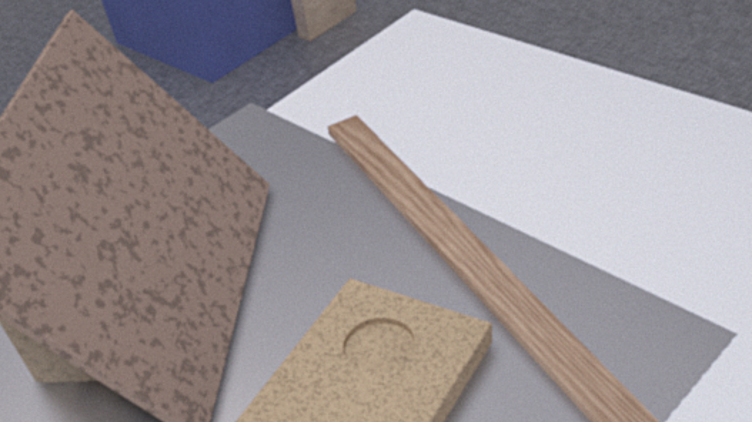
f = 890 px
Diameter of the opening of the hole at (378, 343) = 28 millimeters
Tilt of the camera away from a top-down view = 51°
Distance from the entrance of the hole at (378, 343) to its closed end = 3 millimeters
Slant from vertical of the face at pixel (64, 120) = 34°
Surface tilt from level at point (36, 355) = 90°
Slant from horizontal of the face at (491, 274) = 0°
